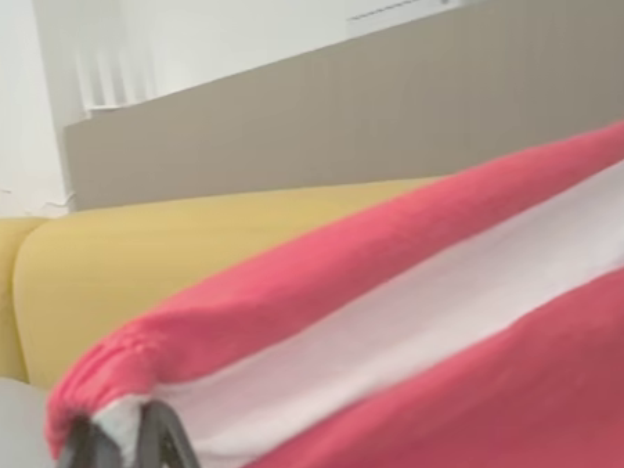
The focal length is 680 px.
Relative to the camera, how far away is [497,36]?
101.1 centimetres

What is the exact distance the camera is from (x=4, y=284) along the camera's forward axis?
144.3 cm

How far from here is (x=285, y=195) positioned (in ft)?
3.323

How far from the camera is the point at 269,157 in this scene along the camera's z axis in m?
1.293

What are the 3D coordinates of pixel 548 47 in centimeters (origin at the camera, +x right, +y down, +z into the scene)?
(27.3, -21.7, 97.2)

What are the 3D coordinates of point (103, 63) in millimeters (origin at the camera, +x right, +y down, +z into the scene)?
(-540, -451, 1802)

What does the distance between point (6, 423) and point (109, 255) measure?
13.56 inches

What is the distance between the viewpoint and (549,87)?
0.975 metres

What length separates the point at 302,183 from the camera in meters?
1.248

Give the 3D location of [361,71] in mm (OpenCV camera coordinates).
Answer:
(66, -241, 1146)

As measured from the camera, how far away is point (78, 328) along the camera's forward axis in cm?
123.3

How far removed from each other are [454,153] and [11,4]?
1288 millimetres

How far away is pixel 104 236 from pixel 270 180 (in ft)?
1.040

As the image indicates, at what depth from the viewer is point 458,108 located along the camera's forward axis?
1.056 meters

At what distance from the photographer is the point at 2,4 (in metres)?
1.802

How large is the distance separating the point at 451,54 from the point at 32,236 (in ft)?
2.927

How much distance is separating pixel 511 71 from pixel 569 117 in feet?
0.319
